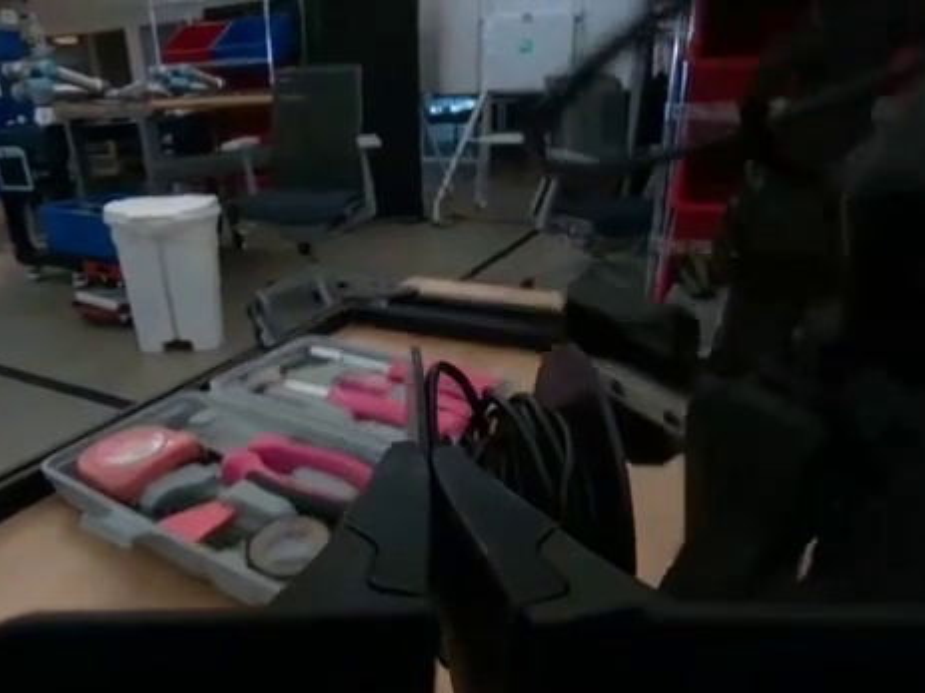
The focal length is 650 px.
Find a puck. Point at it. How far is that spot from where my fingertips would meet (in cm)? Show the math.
Where the fingertips would meet: at (439, 477), depth ≈ 11.0 cm
Puck: at (288, 542), depth ≈ 31.3 cm
Forward = object depth - fingertip depth = 31.3 - 11.0 = 20.3 cm
Right of the fingertips ≈ -5.4 cm
Down from the fingertips ≈ 6.7 cm
Total distance = √(forward² + right² + down²) = √(20.3² + (-5.4)² + 6.7²) = 22.0 cm
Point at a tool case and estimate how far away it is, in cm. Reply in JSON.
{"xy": [226, 422], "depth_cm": 42.6}
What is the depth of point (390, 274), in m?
3.28
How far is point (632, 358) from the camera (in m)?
0.19
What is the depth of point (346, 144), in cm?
304.9
